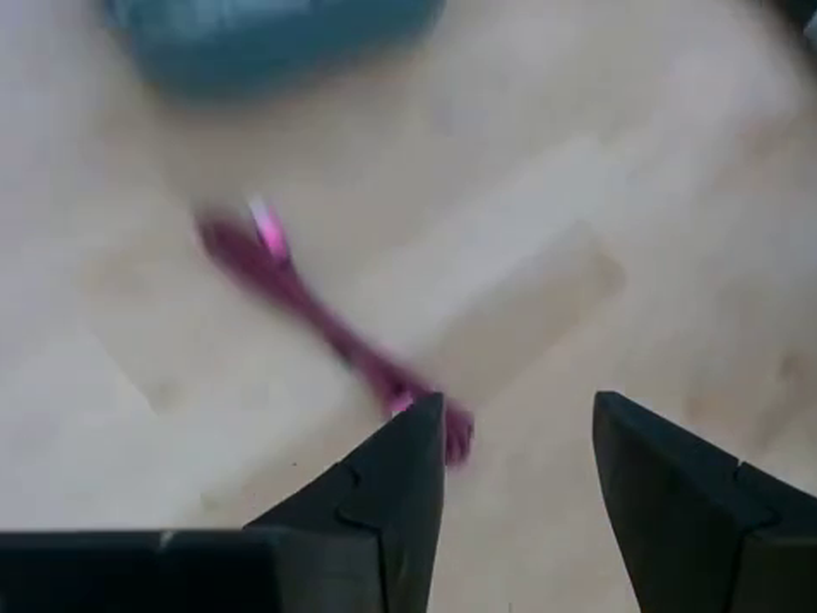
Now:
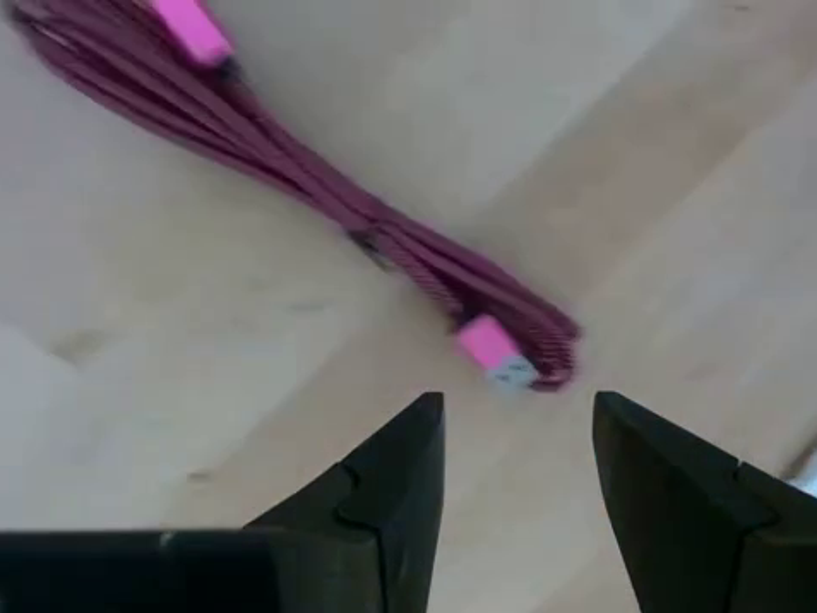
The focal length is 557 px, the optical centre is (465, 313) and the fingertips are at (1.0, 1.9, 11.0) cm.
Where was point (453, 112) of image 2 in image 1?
[402, 290]
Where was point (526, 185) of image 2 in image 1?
[443, 334]
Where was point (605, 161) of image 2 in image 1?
[490, 326]
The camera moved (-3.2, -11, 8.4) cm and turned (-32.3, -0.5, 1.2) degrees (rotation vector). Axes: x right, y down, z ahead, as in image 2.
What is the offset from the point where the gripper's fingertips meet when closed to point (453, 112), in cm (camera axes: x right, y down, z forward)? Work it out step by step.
Match in image 1: (402, 290)
Lens distortion: small
Without the rotation = (402, 290) rotated by (32.3, 0.5, -1.2) degrees = (390, -70)
Parallax in y = -70 - 112 = -182 px
Pixels from centre = -70 - 313 = -383 px
Depth = (focal length * move down - pixels from centre * move ahead) / parallax = (557 * (-11) - (-383) * 8.4) / (-182) = (-6127 - (-3217.2)) / (-182) = -2909.8 / (-182) = 16.0 cm
Right of the camera = (x - centre x) * depth / focal length = (453 - 465) * 16.0 / 557 = -0.3 cm
Down from the camera = (y - centre y) * depth / focal length = (112 - 313) * 16.0 / 557 = -5.8 cm
From the fingertips = (right, down, depth) - fingertips = (-0.3, -5.8, 16.0) - (1.0, 1.9, 11.0) = (-1.3, -7.7, 5.0) cm
If I closed now, would that point be between the fingertips? no
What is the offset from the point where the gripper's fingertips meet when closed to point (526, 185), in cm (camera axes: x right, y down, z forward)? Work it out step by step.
Match in image 1: (443, 334)
Lens distortion: small
Without the rotation = (443, 334) rotated by (32.3, 0.5, -1.2) degrees = (442, -10)
Parallax in y = -10 - 185 = -195 px
Pixels from centre = -10 - 313 = -323 px
Depth = (focal length * move down - pixels from centre * move ahead) / parallax = (557 * (-11) - (-323) * 8.4) / (-195) = (-6127 - (-2713.2)) / (-195) = -3413.8 / (-195) = 17.5 cm
Right of the camera = (x - centre x) * depth / focal length = (526 - 465) * 17.5 / 557 = 1.9 cm
Down from the camera = (y - centre y) * depth / focal length = (185 - 313) * 17.5 / 557 = -4.0 cm
From the fingertips = (right, down, depth) - fingertips = (1.9, -4.0, 17.5) - (1.0, 1.9, 11.0) = (0.9, -5.9, 6.5) cm
If I closed now, would that point be between the fingertips? no
